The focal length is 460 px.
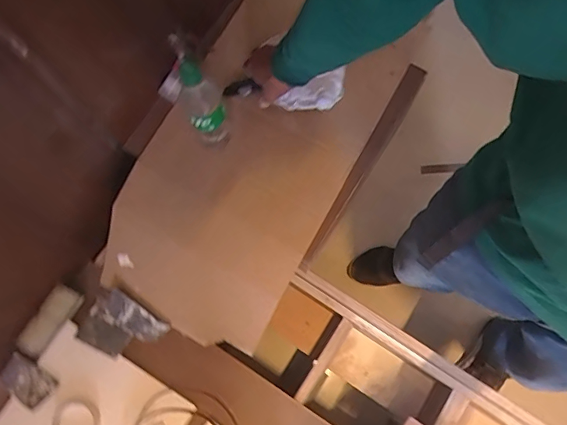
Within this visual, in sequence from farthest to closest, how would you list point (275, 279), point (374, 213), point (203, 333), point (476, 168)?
point (374, 213)
point (203, 333)
point (275, 279)
point (476, 168)

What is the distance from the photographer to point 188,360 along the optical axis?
0.956 metres

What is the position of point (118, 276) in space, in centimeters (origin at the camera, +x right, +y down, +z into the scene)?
(-32.9, 12.8, 90.6)

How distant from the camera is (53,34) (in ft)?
1.901

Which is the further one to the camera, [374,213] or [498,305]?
[374,213]

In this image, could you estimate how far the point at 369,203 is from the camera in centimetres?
137.0

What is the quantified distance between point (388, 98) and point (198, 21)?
1.259ft

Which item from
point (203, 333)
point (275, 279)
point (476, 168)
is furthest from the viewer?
point (203, 333)

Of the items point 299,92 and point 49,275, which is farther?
point 49,275

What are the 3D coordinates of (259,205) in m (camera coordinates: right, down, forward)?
(-0.046, -0.013, 0.853)

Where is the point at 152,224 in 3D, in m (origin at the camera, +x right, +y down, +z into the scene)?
(-0.244, 0.022, 0.849)

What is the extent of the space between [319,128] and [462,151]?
0.803 m

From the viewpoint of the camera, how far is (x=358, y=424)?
1.228 meters

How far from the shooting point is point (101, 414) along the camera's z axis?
90.6cm

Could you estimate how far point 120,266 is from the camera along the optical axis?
0.897 m

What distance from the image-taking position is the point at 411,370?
1073 millimetres

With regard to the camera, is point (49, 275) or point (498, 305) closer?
point (498, 305)

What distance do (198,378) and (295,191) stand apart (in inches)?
17.56

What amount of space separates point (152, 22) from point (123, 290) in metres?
0.544

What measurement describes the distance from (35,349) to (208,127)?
1.892 ft

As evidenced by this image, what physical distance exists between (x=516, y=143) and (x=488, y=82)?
3.923 feet

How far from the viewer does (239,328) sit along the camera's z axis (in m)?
0.856

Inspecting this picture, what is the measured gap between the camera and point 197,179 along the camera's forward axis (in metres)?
0.856
